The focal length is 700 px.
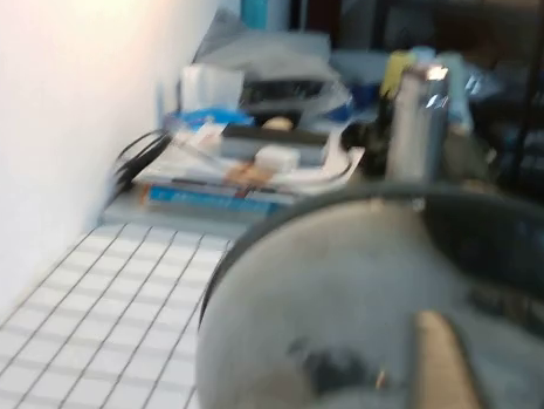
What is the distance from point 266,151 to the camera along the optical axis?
50.72 inches

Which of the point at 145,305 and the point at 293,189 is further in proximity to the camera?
the point at 293,189

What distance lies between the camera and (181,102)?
1.584m

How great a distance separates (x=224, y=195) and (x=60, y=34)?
37.4 cm

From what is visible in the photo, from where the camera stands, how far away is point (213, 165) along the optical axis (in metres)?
1.273

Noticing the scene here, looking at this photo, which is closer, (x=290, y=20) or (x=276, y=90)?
(x=276, y=90)

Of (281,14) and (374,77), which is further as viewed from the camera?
(281,14)

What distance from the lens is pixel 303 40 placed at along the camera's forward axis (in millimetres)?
2118

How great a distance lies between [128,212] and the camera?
119.1 centimetres

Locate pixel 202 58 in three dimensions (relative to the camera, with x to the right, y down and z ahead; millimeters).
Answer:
(-171, -363, 1743)

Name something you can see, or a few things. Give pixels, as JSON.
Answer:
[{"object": "pot lid", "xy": [420, 327]}]

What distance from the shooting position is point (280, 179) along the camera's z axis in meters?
1.236

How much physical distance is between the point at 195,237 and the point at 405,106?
44.6cm

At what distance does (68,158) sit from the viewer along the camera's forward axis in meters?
1.036

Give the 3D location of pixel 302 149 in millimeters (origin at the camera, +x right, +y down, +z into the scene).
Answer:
(57, -104, 1326)

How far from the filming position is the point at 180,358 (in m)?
0.842

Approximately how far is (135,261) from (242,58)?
86.1 centimetres

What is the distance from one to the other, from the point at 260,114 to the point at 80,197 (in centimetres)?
75.9
